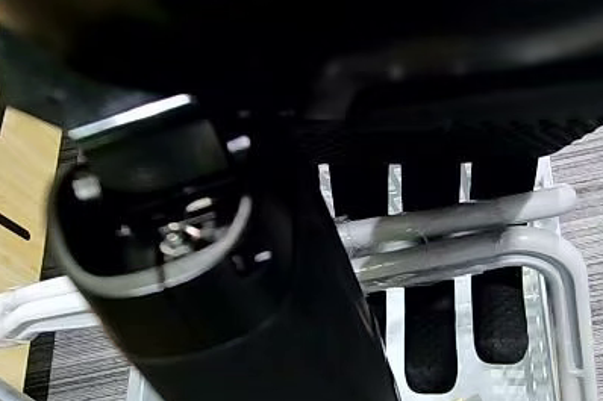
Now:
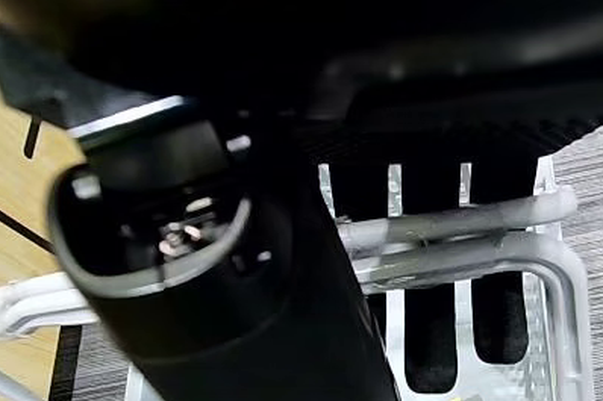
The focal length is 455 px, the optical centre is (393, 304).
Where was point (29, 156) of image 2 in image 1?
out of view
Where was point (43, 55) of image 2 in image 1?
on the gripper
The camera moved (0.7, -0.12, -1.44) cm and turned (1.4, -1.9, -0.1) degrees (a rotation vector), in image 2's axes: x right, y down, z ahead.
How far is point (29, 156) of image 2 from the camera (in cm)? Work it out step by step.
Same point in image 1: out of view, so can't triangulate
Depth by eye ≈ 71.8 cm
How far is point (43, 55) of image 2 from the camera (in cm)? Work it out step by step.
Same point in image 1: it moves with the camera, so can't triangulate
Depth by eye ≈ 4.7 cm
